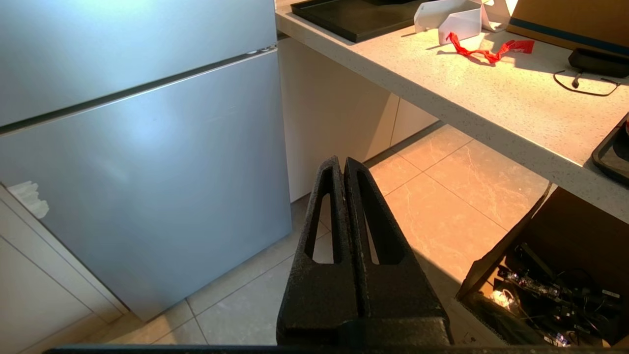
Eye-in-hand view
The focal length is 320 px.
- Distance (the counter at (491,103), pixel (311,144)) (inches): 30.0
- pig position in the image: pig not visible
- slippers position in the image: slippers not found
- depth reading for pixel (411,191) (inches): 58.2
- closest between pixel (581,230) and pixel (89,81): pixel (89,81)
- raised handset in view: 0
